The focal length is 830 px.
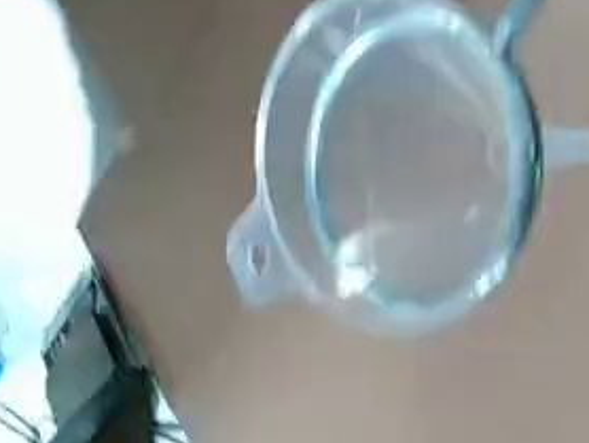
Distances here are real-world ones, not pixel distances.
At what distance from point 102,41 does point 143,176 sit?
0.19 m

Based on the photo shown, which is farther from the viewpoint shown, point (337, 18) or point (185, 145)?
point (185, 145)

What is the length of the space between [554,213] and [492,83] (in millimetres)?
372

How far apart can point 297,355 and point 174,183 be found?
0.24 metres

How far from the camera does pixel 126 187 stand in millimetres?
954

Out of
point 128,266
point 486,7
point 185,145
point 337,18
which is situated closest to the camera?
point 337,18

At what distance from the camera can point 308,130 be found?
245mm

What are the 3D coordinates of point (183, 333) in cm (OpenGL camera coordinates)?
(-10.7, -11.0, -87.5)

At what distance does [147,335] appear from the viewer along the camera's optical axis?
92.5 centimetres

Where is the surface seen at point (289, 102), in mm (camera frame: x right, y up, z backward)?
(-1, 35, -246)

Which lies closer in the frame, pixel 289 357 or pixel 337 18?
pixel 337 18

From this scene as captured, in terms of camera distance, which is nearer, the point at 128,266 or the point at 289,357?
the point at 289,357

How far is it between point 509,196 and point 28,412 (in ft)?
3.27

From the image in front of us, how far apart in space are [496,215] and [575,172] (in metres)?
0.36

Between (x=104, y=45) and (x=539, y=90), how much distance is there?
59.9cm

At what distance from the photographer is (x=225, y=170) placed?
0.82 meters

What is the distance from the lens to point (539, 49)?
547 millimetres

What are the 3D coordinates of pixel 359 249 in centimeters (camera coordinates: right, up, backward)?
(1.9, -0.8, -23.8)

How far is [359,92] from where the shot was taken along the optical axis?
0.781 feet

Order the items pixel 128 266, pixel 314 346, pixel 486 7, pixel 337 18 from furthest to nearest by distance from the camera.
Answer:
pixel 128 266, pixel 314 346, pixel 486 7, pixel 337 18

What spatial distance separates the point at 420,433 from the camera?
2.101ft

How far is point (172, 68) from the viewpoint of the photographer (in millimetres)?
884

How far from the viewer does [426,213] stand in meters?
0.22
